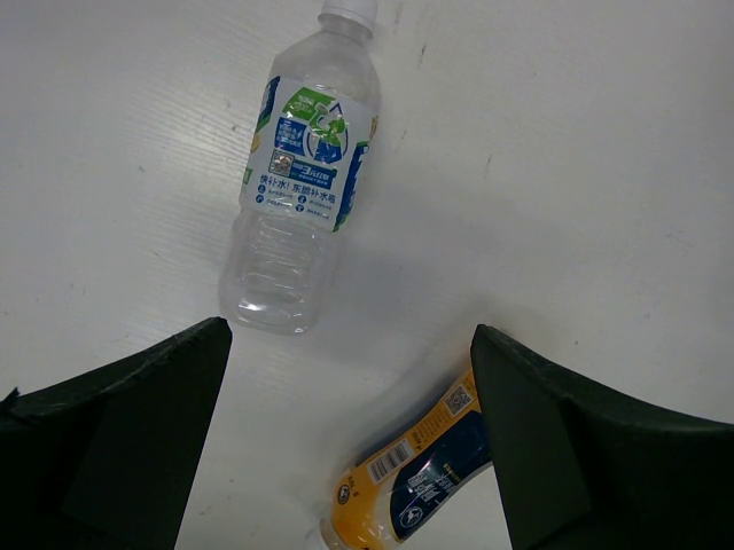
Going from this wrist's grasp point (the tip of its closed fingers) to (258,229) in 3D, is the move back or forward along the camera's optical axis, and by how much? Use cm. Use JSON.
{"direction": "forward", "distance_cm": 9.7}

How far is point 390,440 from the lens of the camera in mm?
355

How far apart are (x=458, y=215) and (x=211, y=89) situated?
0.600 feet

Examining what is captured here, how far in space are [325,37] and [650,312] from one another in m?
0.318

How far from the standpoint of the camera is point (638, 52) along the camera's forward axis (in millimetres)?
311

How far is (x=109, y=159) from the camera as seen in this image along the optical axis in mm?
283

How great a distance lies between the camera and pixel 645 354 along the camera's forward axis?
367 mm

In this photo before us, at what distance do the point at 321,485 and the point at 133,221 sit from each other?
0.242 m

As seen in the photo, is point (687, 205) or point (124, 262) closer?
point (124, 262)

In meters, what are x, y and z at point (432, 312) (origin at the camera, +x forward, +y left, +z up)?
(0.334, -0.049, -0.024)

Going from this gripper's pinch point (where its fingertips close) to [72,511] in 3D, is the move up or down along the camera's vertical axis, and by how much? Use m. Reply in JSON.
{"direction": "down", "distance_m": 0.021}

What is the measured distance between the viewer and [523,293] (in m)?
0.341

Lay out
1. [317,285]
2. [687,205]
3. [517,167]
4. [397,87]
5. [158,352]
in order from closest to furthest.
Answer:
[158,352], [317,285], [397,87], [517,167], [687,205]

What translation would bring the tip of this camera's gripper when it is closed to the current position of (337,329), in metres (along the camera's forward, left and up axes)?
(0.178, 0.015, -0.020)

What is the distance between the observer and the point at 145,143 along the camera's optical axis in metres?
0.283

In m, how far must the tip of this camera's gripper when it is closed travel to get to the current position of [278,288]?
0.116

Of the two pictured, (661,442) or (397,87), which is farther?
(397,87)

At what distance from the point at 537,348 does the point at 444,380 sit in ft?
0.255

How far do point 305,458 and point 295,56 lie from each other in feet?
0.922

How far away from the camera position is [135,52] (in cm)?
27.1

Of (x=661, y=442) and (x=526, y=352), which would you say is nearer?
(x=661, y=442)

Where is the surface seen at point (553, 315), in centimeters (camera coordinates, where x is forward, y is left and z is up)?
(34.8, -14.4, -2.8)

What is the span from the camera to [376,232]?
0.316 m

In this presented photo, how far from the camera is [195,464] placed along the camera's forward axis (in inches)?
4.94

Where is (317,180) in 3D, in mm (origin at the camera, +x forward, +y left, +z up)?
(241, 27, 53)

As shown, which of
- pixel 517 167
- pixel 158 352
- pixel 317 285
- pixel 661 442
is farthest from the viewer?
pixel 517 167

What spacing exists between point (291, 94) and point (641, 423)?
21.6 cm
